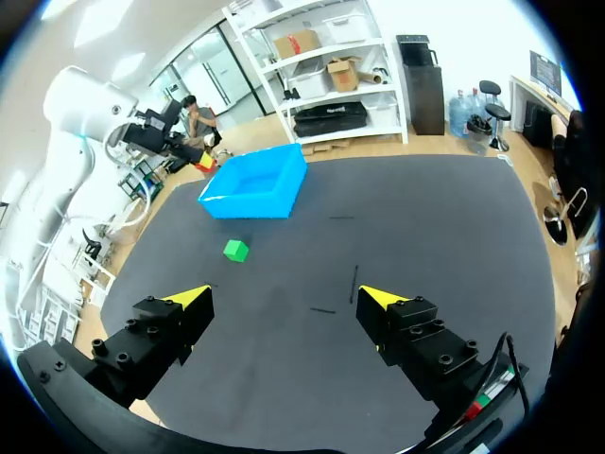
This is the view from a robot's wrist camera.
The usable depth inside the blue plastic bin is 2.8in.
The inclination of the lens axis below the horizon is 46°.
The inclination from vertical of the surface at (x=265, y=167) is 5°.
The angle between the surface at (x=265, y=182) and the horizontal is 4°.
